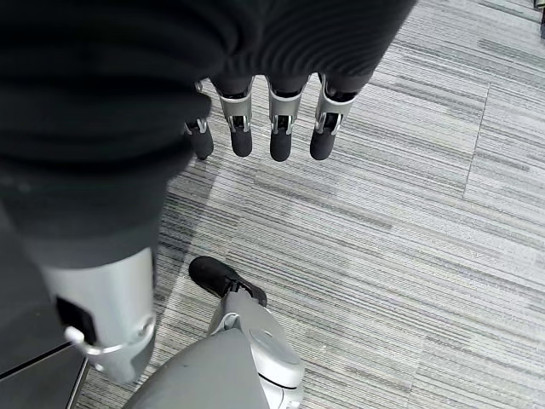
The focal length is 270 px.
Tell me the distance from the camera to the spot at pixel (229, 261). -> Approx. 57.5 cm
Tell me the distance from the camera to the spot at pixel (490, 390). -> Approx. 51.7 cm
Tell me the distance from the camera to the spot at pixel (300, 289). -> Approx. 56.0 cm
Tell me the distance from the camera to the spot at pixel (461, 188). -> Approx. 57.5 cm
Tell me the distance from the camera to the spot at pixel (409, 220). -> Approx. 57.0 cm
